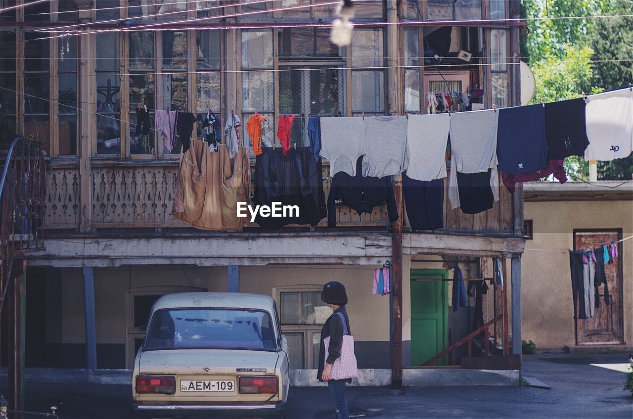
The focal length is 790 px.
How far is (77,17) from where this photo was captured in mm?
14180

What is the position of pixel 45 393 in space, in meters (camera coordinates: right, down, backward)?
(-4.46, 3.03, -13.01)

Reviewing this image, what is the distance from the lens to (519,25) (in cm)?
1432

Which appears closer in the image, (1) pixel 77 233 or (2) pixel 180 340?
(2) pixel 180 340

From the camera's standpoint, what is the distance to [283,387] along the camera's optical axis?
30.4 ft

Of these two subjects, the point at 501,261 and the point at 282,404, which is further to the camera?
the point at 501,261

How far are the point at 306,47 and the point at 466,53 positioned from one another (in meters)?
3.19

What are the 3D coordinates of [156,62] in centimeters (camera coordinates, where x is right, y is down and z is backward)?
(-288, -266, -1423)

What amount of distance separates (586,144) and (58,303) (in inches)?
398

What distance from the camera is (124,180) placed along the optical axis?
45.6ft

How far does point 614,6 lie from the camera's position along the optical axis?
3303cm

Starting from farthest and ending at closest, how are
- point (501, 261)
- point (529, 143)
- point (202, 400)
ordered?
point (501, 261), point (529, 143), point (202, 400)

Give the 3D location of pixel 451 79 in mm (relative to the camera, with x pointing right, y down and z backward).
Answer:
(2690, -2587, -15711)

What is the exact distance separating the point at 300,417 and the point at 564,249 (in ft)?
32.4

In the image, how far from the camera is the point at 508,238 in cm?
1411

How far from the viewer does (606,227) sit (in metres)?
19.0

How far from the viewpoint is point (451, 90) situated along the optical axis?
15.7m

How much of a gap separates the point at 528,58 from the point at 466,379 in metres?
18.9

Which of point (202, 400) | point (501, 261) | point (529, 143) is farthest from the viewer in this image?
point (501, 261)

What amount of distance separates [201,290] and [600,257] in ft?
26.9

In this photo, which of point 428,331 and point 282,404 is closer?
point 282,404

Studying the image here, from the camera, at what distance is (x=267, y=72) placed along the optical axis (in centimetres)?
1431

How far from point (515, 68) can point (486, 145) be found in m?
2.48
